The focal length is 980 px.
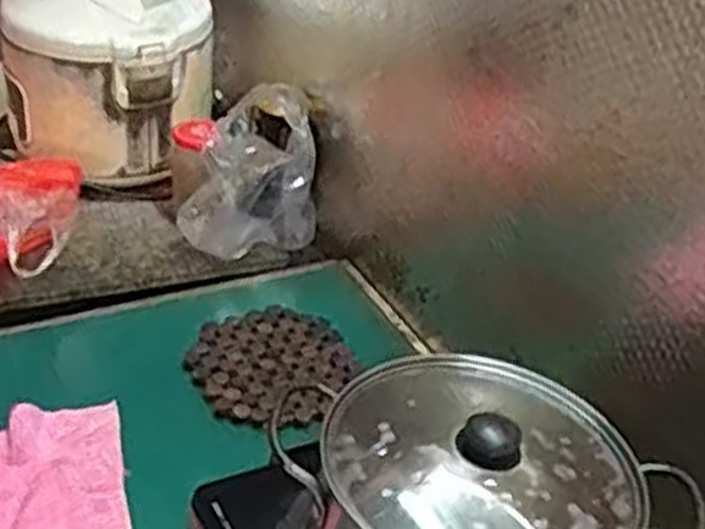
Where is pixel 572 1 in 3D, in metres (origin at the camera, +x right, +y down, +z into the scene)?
(0.178, -0.213, 0.815)

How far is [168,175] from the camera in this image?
129.7cm

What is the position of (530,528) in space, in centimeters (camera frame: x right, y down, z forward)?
(11.5, 17.0, 63.2)

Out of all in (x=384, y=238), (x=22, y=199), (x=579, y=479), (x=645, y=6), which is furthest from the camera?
(x=384, y=238)

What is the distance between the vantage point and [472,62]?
37.64 inches

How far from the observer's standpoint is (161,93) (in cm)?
123.8

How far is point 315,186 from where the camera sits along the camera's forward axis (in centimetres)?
126.8

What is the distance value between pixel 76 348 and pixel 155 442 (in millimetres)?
148

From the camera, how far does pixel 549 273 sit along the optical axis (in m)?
0.94

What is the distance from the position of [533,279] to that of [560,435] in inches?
11.03

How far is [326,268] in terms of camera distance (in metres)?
1.20

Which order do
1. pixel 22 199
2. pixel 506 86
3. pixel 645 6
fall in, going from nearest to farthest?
1. pixel 645 6
2. pixel 506 86
3. pixel 22 199

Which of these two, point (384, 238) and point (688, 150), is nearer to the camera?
point (688, 150)

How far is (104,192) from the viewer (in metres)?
1.27

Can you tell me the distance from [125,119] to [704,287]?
0.75m

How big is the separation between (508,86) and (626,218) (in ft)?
0.57

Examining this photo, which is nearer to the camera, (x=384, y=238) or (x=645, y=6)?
(x=645, y=6)

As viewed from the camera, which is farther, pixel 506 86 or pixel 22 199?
pixel 22 199

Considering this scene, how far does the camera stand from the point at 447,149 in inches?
40.82

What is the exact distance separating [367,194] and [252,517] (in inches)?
20.86

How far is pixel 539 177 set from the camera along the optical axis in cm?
91.9

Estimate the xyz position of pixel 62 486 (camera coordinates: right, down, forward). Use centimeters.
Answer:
(-25.9, 19.9, 85.6)

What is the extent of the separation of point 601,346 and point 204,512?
38.1cm
